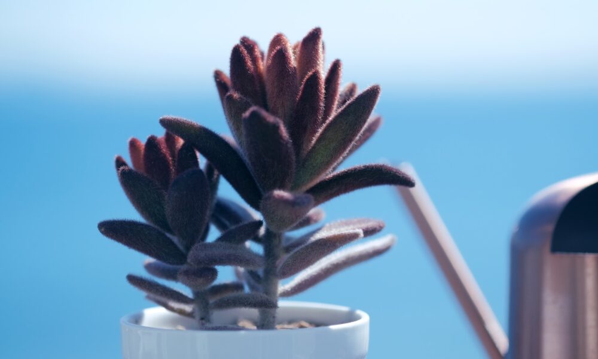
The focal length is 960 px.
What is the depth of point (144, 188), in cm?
32.3
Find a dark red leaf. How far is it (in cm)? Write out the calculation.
Position in the image: (358, 180)
Edges: (307, 190), (406, 173)
Size in the image = √((406 - 307)² + (190 - 173)²) = 100 px
True size ≈ 3.3 cm
Depth = focal length × true size / size in the image = 960 × 3.3 / 100 = 31.7 cm
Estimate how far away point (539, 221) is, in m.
0.329
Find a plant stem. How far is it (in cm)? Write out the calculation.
Position in the image: (271, 276)
Edges: (267, 328), (273, 232)
Size in the image = √((273 - 267)² + (328 - 232)²) = 96 px
True size ≈ 3.3 cm
Depth = focal length × true size / size in the image = 960 × 3.3 / 96 = 33.0 cm
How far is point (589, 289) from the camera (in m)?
0.327
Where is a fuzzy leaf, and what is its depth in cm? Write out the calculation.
Position in the image: (336, 264)
Edges: (278, 293), (394, 237)
Size in the image = √((394 - 278)² + (293 - 237)²) = 129 px
True size ≈ 4.7 cm
Depth = focal length × true size / size in the image = 960 × 4.7 / 129 = 35.0 cm
